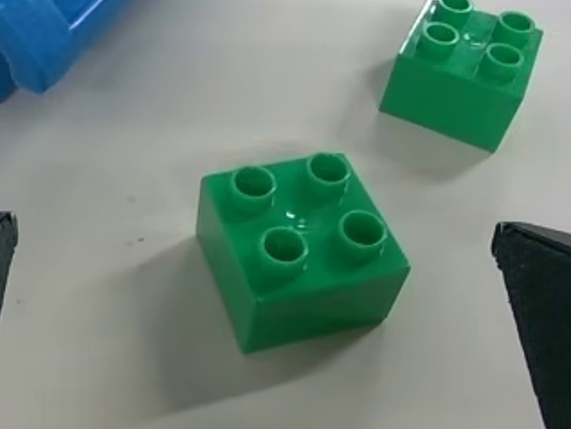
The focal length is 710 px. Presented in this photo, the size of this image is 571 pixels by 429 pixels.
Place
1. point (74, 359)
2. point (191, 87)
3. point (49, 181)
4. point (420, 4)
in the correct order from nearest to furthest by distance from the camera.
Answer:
point (74, 359) → point (49, 181) → point (191, 87) → point (420, 4)

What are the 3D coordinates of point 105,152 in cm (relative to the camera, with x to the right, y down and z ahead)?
(-4.4, -1.5, 16.9)

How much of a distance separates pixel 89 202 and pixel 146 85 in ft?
0.143

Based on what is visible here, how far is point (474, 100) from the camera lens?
0.181 m

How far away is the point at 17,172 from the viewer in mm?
161

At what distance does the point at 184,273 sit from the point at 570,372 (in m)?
0.084

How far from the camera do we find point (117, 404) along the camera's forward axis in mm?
129

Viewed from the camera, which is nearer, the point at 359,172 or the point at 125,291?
the point at 125,291

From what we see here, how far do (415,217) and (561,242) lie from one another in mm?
82

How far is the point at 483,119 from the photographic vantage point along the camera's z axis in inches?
7.25

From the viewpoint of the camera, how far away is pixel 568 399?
0.288ft

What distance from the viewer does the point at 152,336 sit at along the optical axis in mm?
139

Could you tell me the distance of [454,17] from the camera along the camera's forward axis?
19.0 centimetres

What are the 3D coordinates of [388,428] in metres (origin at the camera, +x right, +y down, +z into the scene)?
(0.018, 0.039, 0.134)

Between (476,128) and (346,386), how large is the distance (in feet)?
0.269

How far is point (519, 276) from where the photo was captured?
0.323 ft

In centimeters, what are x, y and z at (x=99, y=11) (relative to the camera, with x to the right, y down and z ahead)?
(-4.2, -4.6, 15.6)

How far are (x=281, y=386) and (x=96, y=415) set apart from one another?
3.5cm

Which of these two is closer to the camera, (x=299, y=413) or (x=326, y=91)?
(x=299, y=413)

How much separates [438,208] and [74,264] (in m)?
0.086

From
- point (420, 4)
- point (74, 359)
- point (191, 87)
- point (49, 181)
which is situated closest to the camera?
point (74, 359)

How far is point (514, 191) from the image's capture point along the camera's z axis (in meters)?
0.182
